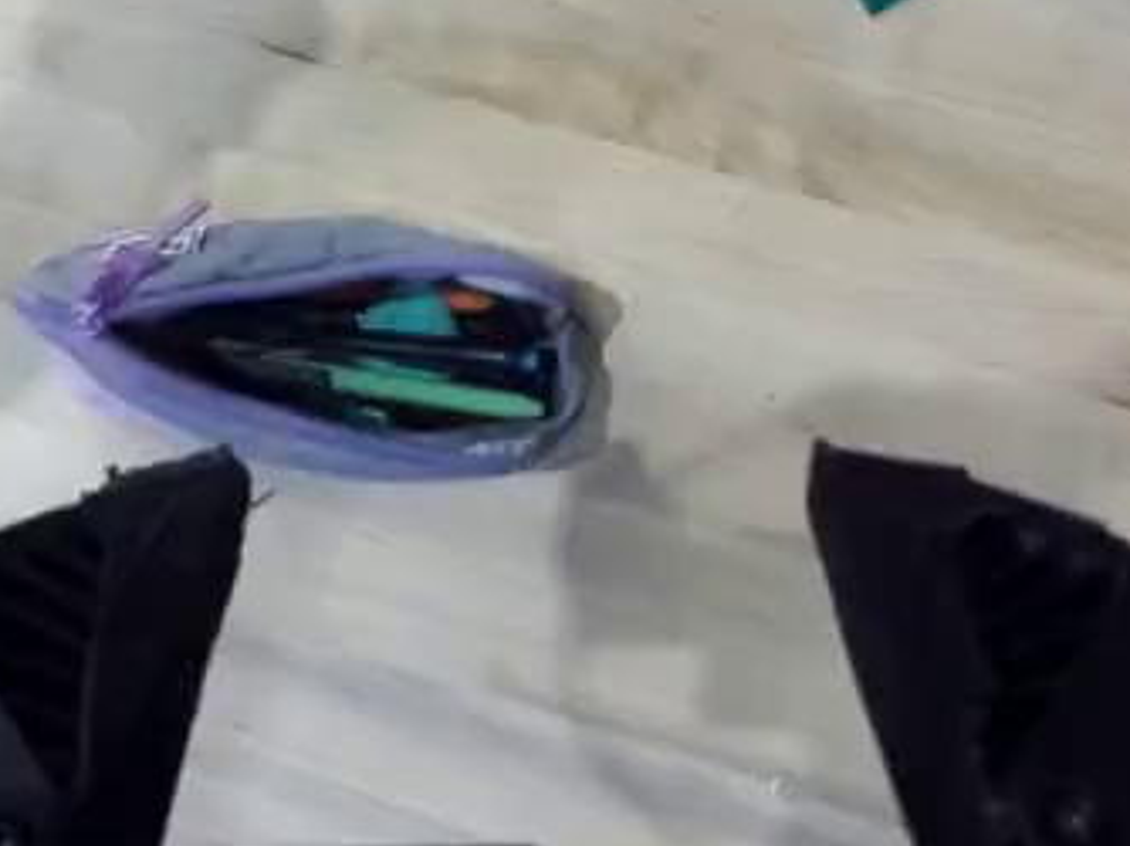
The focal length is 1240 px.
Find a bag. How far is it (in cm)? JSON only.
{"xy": [133, 299], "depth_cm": 43.8}
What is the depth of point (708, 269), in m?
0.49
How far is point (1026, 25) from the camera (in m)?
0.48
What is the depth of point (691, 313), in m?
0.49
